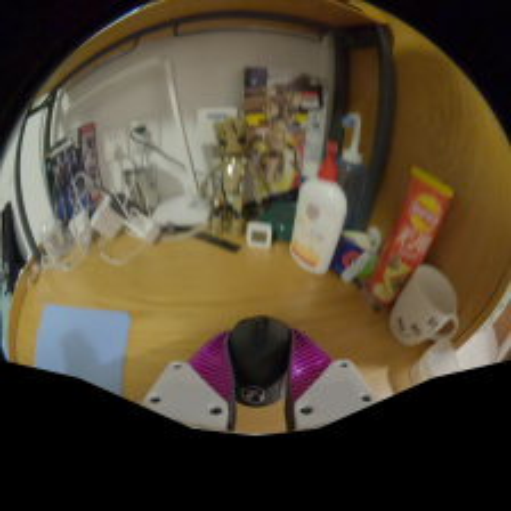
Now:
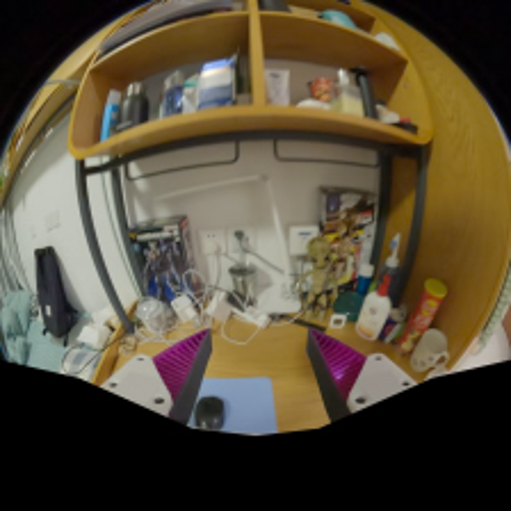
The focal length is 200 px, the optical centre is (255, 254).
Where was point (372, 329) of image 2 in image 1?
[317, 250]
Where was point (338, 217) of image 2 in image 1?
[265, 94]
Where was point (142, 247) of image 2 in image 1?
[52, 164]
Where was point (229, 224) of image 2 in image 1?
[131, 121]
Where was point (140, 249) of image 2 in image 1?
[50, 168]
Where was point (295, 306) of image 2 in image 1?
[201, 215]
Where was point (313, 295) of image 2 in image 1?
[221, 194]
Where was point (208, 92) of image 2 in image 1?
out of view
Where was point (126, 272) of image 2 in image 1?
[47, 200]
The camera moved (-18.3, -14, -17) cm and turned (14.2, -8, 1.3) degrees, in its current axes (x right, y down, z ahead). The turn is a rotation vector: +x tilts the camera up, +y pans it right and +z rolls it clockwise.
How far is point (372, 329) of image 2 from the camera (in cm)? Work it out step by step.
Same point in image 1: (317, 250)
Lens distortion: too large to triangulate
Depth by eye ≈ 44.3 cm
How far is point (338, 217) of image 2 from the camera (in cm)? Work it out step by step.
Same point in image 1: (265, 94)
Lens distortion: too large to triangulate
Depth by eye ≈ 55.1 cm
